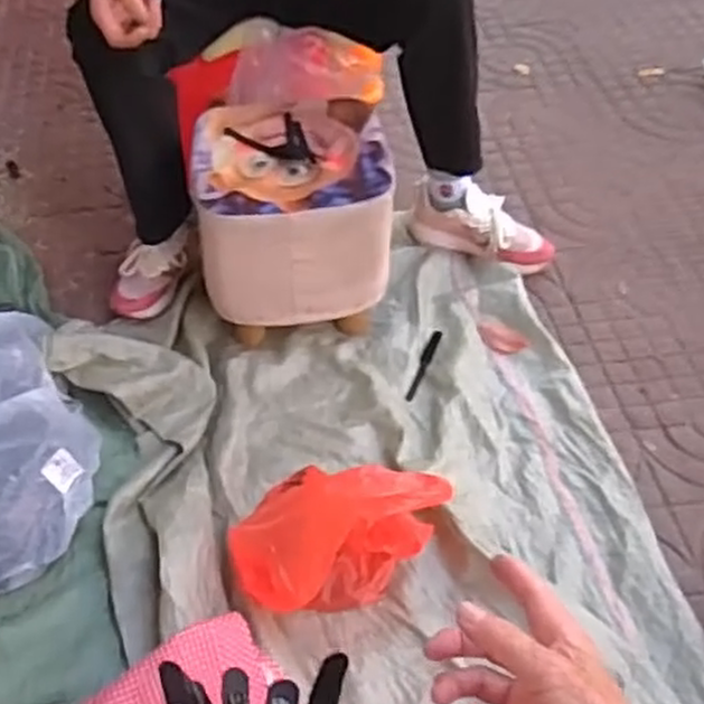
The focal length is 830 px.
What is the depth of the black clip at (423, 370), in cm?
119.8
